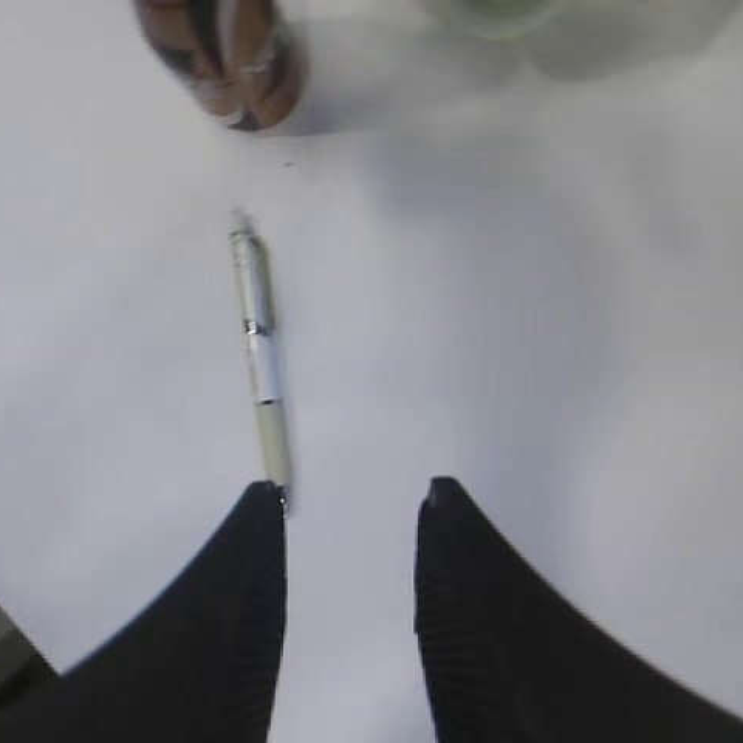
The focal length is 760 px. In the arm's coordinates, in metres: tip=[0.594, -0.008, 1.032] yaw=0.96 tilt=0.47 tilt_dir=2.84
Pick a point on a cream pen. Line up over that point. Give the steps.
Cream pen: pixel (260, 364)
Where the gripper would land: (415, 402)
Offset right in the image ≈ -0.075 m
Offset up in the image ≈ 0.018 m
Image right, in the arm's axes = (cos(yaw), sin(yaw)) = (cos(0.96), sin(0.96)) = (0.574, 0.819)
Image up, in the arm's axes = (-sin(yaw), cos(yaw)) = (-0.819, 0.574)
Move = offset right × image right + offset up × image up = -0.075 × (0.574, 0.819) + 0.018 × (-0.819, 0.574) = (-0.058, -0.051) m
Target = tip + move = (0.594, -0.008) + (-0.058, -0.051) = (0.536, -0.059) m
Distance to move = √((-0.058)² + (-0.051)²) = 0.077 m
Already lined up (within 0.02 m)? 0.077 ≥ 0.02, so no
